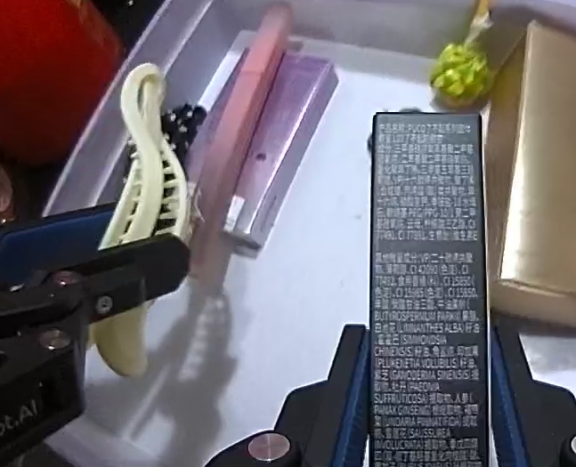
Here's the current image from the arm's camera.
Prompt: i need the depth for the black Puco carton at (x=429, y=346)
Options: 6cm | 10cm | 3cm
Response: 10cm

Prompt: in the picture how much farther away point (x=40, y=214) is than point (x=351, y=306)
Options: 9cm | 3cm | 4cm | 6cm
Response: 9cm

Prompt: What distance is point (x=209, y=423) from the camera at?
Options: 12cm | 40cm | 22cm | 6cm
Response: 22cm

Prompt: What's the as-the-crow-flies distance from point (x=209, y=423) to the black Puco carton at (x=429, y=346)?
Options: 14cm | 7cm
Response: 14cm

